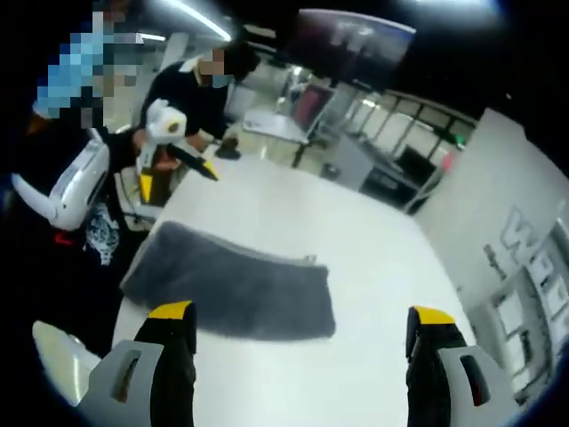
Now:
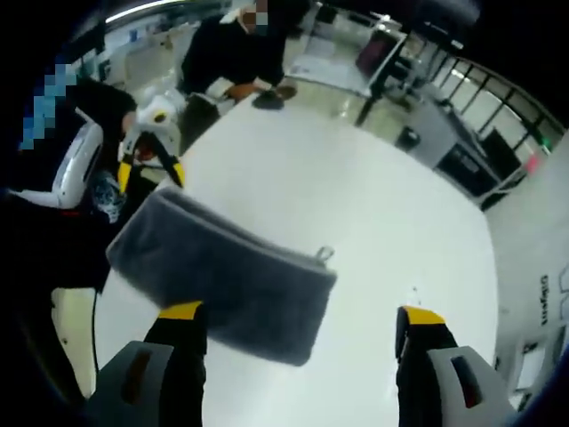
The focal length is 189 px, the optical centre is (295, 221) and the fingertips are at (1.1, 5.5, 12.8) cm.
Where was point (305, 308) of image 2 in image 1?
[314, 293]
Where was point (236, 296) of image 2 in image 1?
[251, 297]
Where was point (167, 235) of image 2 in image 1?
[181, 256]
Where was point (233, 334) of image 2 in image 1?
[259, 327]
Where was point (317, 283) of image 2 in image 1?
[316, 274]
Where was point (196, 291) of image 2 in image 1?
[212, 299]
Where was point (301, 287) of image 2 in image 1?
[307, 280]
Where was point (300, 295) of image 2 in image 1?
[306, 287]
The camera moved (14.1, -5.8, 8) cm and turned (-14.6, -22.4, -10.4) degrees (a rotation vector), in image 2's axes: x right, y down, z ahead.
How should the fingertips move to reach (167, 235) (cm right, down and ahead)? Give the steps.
Match in image 1: (181, 256)
Lens distortion: too large to triangulate
Depth by eye ≈ 24.8 cm
Right of the camera ≈ -20.3 cm
Down from the camera ≈ 2.1 cm
From the fingertips = (right, down, depth) - fingertips = (-20.3, 2.1, 24.8) - (1.1, 5.5, 12.8) = (-21.4, -3.4, 12.0) cm
Between the fingers? no
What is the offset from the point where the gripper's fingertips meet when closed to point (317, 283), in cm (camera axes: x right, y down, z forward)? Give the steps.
Match in image 1: (316, 274)
Lens distortion: small
Corrected for the turn = (316, 274) rotated by (14.6, 22.4, 10.4) degrees = (389, 238)
Disparity in x = 389 - 317 = 72 px
Pixels from centre = 389 - 295 = 94 px
Depth = (focal length × move right - pixels from centre × move ahead) / disparity = (189 × 14.1 - 94 × 8) / 72 = (2664.9 - 752) / 72 = 1912.9 / 72 = 26.6 cm
Right of the camera ≈ 3.1 cm
Down from the camera ≈ 9.0 cm
From the fingertips = (right, down, depth) - fingertips = (3.1, 9.0, 26.6) - (1.1, 5.5, 12.8) = (2.0, 3.5, 13.8) cm
Between the fingers? no
